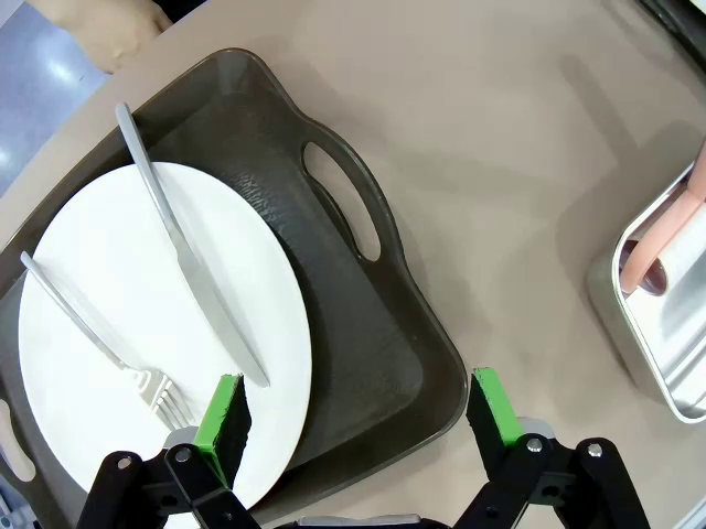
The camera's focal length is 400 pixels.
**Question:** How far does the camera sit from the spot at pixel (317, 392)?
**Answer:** 234 mm

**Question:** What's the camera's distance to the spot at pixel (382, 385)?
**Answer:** 230 mm

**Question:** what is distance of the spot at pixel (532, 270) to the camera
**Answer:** 230 mm

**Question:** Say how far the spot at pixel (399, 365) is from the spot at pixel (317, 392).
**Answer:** 53 mm

